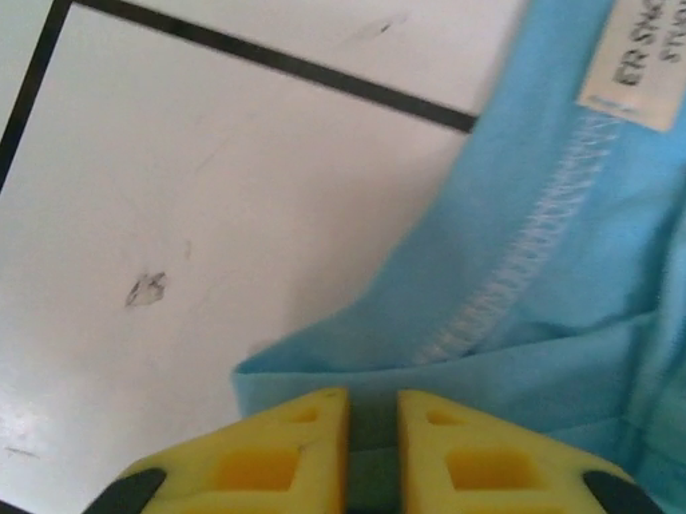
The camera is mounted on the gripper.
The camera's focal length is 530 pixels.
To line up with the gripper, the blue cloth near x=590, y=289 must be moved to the left in this image.
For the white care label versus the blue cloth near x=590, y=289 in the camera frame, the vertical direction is up.
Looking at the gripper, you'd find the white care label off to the right in this shot.
